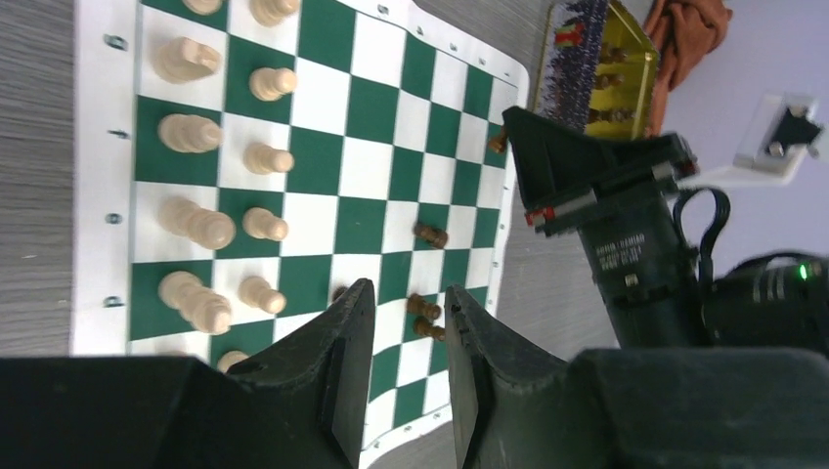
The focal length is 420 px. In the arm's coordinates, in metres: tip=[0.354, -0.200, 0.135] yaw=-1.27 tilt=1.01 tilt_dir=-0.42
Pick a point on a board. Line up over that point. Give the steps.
Board: at (384, 124)
Spot straight below the gripper: (252, 243)
Gap right in the picture ≈ 0.094 m
Gap up in the picture ≈ 0.068 m
Picture right, in the arm's axes = (cos(yaw), sin(yaw)) = (cos(-1.27), sin(-1.27)) = (0.296, -0.955)
Picture up, in the arm's axes = (-sin(yaw), cos(yaw)) = (0.955, 0.296)
Move = gap right × picture right + gap up × picture up = 0.094 × (0.296, -0.955) + 0.068 × (0.955, 0.296) = (0.093, -0.070) m
Goal = tip + move = (0.354, -0.200) + (0.093, -0.070) = (0.447, -0.270) m
Length of the move = √(0.093² + (-0.070)²) = 0.116 m
Lined up to begin with (within 0.02 m)? 0.116 ≥ 0.02, so no
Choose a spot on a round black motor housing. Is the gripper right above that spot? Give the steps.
Round black motor housing: at (640, 258)
Spot straight below the gripper: (252, 243)
Gap right in the picture ≈ 0.167 m
Gap up in the picture ≈ -0.012 m
Picture right, in the arm's axes = (cos(yaw), sin(yaw)) = (cos(-1.27), sin(-1.27)) = (0.296, -0.955)
Picture up, in the arm's axes = (-sin(yaw), cos(yaw)) = (0.955, 0.296)
Move = gap right × picture right + gap up × picture up = 0.167 × (0.296, -0.955) + (-0.012) × (0.955, 0.296) = (0.038, -0.163) m
Goal = tip + move = (0.354, -0.200) + (0.038, -0.163) = (0.392, -0.363) m
Length of the move = √(0.038² + (-0.163)²) = 0.167 m
Lined up (within 0.02 m)? 0.167 ≥ 0.02, so no
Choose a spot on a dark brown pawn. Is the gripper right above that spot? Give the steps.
Dark brown pawn: at (433, 234)
Spot straight below the gripper: (252, 243)
Gap right in the picture ≈ 0.137 m
Gap up in the picture ≈ -0.011 m (measured in the arm's xy plane; from this camera angle, the point appears above the landing spot)
Picture right, in the arm's axes = (cos(yaw), sin(yaw)) = (cos(-1.27), sin(-1.27)) = (0.296, -0.955)
Picture up, in the arm's axes = (-sin(yaw), cos(yaw)) = (0.955, 0.296)
Move = gap right × picture right + gap up × picture up = 0.137 × (0.296, -0.955) + (-0.011) × (0.955, 0.296) = (0.030, -0.134) m
Goal = tip + move = (0.354, -0.200) + (0.030, -0.134) = (0.384, -0.334) m
Length of the move = √(0.030² + (-0.134)²) = 0.137 m
Lined up (within 0.02 m)? 0.137 ≥ 0.02, so no
